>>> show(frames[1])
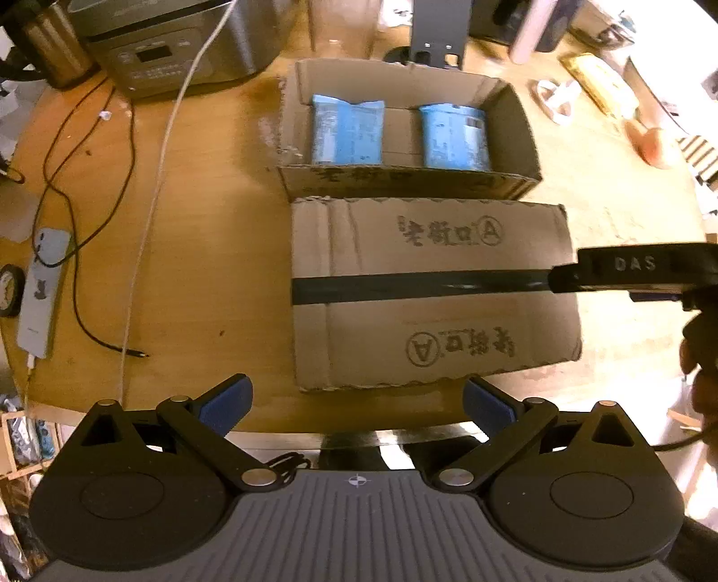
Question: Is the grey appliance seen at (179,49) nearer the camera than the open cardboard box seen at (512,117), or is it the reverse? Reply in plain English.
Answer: The grey appliance is closest.

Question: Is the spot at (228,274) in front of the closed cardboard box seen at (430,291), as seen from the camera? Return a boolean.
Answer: false

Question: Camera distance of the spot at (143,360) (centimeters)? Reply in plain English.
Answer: Somewhere near 28.1 centimeters.

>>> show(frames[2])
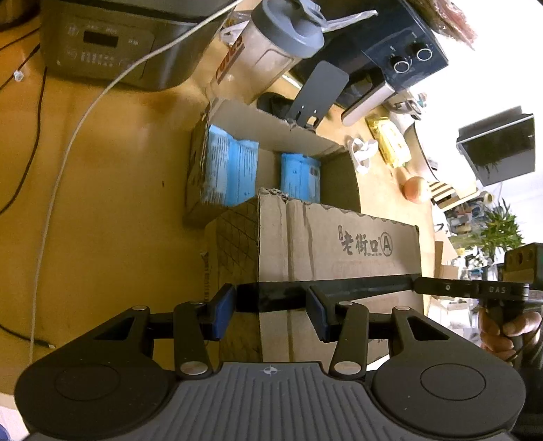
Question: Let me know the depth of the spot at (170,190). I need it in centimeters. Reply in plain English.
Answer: It's roughly 28.9 centimeters from the lens.

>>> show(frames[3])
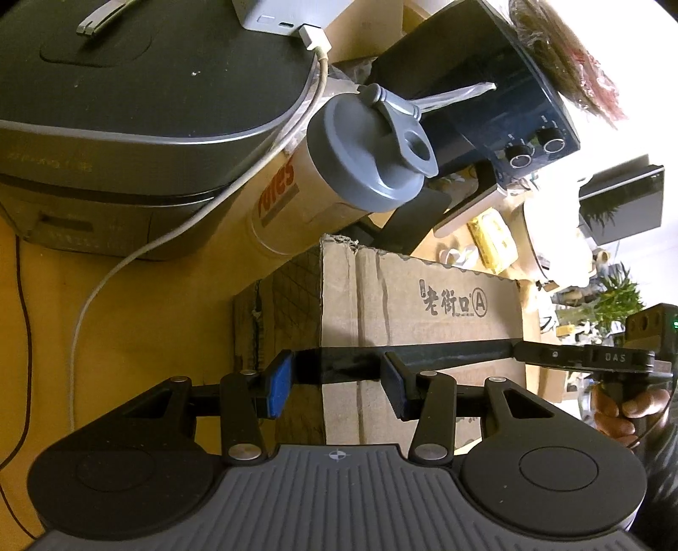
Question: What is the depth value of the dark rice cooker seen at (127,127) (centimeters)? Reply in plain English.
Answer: Maybe 8.6 centimeters.

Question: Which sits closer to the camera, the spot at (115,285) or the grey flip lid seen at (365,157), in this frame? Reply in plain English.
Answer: I'd say the grey flip lid seen at (365,157).

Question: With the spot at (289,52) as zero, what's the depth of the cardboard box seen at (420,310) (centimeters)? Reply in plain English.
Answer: 4.8 centimeters behind.

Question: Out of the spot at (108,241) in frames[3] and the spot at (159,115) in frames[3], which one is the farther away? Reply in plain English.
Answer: I think the spot at (108,241) in frames[3].

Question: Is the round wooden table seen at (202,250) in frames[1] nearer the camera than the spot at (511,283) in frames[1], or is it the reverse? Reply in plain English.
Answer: The spot at (511,283) in frames[1] is closer to the camera.

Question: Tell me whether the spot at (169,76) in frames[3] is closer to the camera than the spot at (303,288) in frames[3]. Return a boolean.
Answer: true

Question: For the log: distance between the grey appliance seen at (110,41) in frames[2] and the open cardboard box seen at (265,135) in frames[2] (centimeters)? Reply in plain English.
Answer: Around 23.5 centimeters, point to point.

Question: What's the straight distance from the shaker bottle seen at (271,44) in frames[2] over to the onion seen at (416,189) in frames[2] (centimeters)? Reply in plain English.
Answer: roughly 53.8 centimeters

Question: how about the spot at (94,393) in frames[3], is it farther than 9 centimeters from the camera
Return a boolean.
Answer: true

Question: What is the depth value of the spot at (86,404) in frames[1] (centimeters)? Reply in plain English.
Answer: Roughly 26.6 centimeters.

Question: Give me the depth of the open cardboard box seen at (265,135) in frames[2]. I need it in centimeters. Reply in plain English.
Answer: About 34.3 centimeters.

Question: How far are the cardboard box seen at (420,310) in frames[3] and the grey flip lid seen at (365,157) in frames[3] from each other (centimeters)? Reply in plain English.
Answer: I'd say 9.7 centimeters.

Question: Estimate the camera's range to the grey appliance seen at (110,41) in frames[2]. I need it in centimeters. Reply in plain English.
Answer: Somewhere near 16.8 centimeters.

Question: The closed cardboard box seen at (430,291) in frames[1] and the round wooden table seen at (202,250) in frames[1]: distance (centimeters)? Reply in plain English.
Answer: 22.0 centimeters or so.

